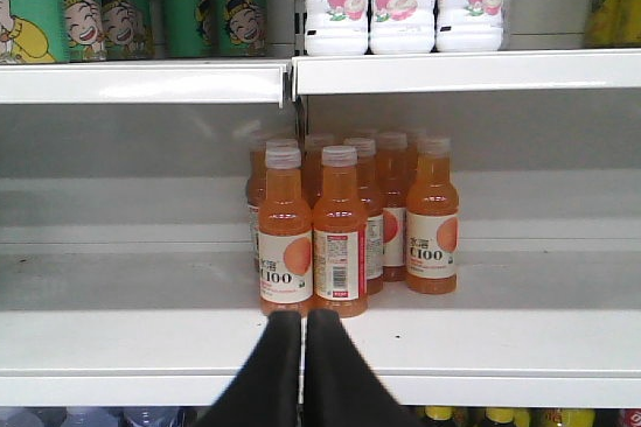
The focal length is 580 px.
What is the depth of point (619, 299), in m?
0.705
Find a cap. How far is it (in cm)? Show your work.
Pixel: (342, 155)
Edge pixels: (322, 156), (356, 156)
Size in pixels = 356 - 322 = 34 px
Actual size ≈ 3.8 cm
Depth = focal length × actual size / size in pixels = 580 × 3.8 / 34 = 64.8 cm
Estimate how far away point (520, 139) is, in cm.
83.6
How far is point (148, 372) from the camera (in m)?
0.574
